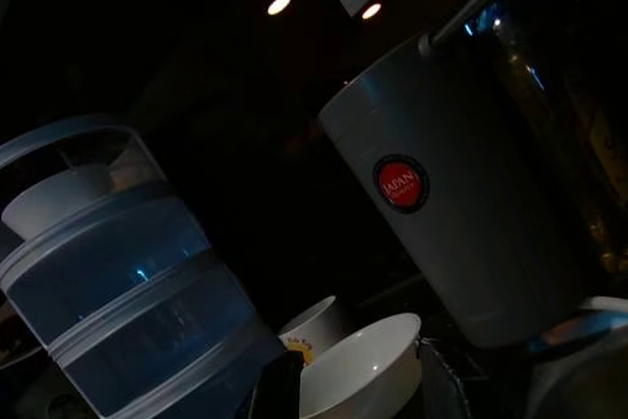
I'd like to know the width of the white bowl at (x=57, y=197). I need it in centimeters. Number only.
Answer:
4.6
From the image, estimate how long the white bowl at (x=57, y=197) really is. I need it in centimeters. Number only.
Answer:
13.7
